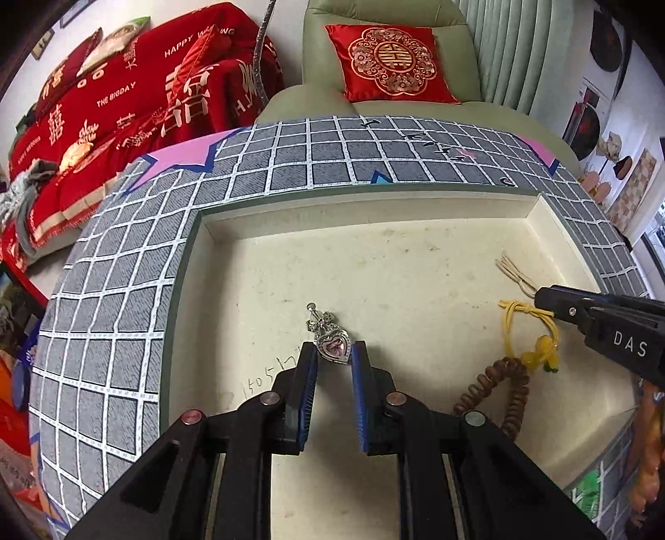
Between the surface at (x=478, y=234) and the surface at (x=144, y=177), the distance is 403 mm.
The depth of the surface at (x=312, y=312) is 144 mm.
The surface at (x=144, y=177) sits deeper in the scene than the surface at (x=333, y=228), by 78 mm.
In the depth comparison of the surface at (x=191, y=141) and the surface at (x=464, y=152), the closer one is the surface at (x=464, y=152).
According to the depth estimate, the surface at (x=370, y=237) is 177 mm from the camera.
